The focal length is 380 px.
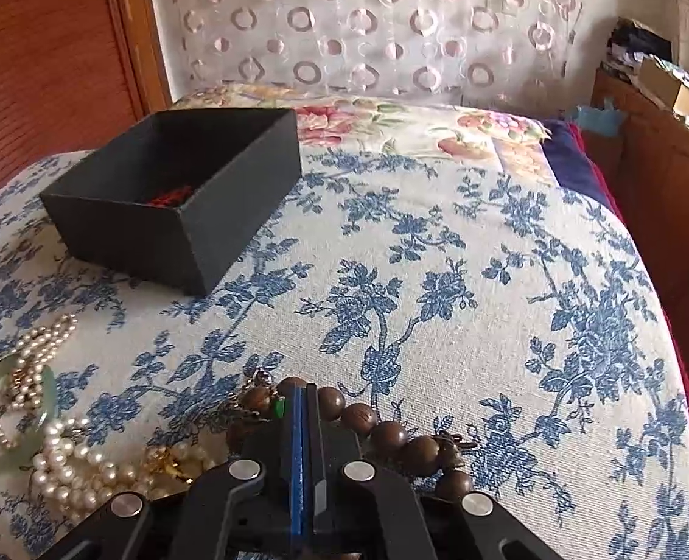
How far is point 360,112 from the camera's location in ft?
3.738

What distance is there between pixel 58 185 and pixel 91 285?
7.3 cm

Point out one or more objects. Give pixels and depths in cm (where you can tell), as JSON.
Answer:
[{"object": "brown wooden bead bracelet", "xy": [387, 433]}, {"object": "wooden headboard", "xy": [16, 33]}, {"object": "blue floral cover", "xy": [454, 288], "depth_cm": 19.1}]

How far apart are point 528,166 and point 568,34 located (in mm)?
1238

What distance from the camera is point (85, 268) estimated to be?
20.6 centimetres

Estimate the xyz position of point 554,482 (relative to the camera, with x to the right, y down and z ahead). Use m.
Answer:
(0.087, 0.078, 0.117)

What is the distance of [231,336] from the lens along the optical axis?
6.64 inches

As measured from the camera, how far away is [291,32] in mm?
1702

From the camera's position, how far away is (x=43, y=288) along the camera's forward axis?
0.633ft

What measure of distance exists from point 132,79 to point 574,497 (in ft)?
5.055

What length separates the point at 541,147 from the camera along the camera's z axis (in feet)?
3.332

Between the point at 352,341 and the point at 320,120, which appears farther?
the point at 320,120

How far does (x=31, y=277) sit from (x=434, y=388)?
27.1 centimetres

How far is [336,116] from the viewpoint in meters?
1.117

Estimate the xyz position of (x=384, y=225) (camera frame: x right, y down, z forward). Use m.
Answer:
(0.025, -0.033, 0.228)

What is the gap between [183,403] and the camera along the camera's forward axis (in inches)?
5.63

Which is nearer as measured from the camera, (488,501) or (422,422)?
(488,501)

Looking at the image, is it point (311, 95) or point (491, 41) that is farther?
point (491, 41)
